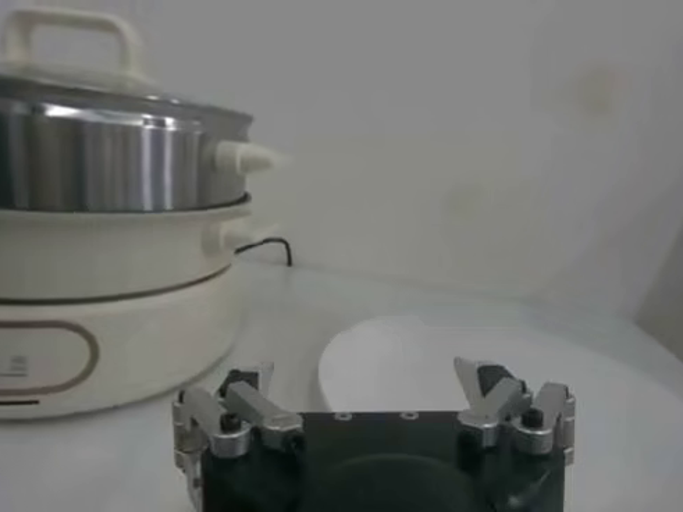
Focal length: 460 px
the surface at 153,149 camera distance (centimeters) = 30.8
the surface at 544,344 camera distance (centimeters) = 49.6
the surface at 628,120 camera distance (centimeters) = 64.5
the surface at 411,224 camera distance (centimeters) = 71.4
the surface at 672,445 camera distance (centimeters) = 34.0
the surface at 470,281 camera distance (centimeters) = 72.0
